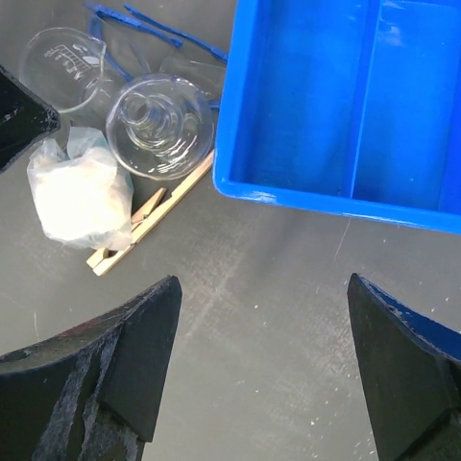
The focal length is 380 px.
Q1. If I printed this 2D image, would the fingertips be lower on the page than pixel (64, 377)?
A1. no

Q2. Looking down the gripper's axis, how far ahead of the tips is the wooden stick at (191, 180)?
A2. ~15.2 cm

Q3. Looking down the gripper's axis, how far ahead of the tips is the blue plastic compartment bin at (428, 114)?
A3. ~19.6 cm

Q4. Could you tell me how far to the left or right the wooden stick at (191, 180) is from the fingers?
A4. left 6.3 cm

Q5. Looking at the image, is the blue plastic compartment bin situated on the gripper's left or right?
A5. right

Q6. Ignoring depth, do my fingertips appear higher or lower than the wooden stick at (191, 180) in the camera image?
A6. lower

